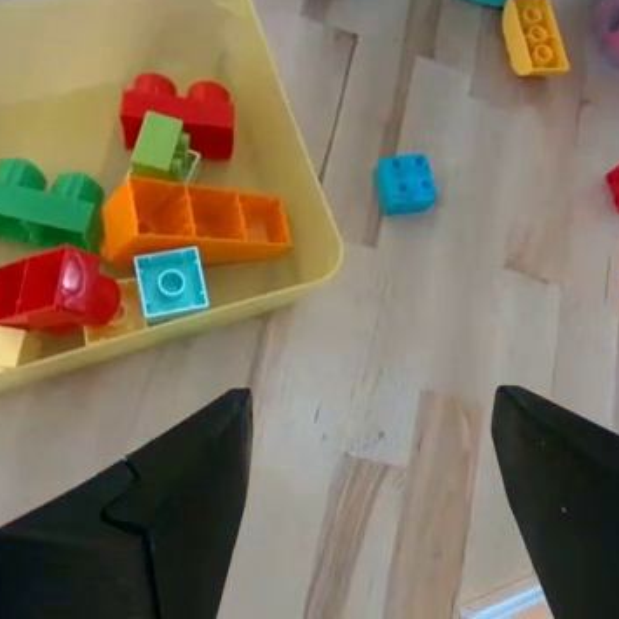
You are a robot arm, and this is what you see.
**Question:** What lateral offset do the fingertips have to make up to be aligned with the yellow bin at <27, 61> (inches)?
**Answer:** left 7.4 inches

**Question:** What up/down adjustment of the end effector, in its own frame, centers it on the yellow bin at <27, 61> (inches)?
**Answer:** up 3.2 inches

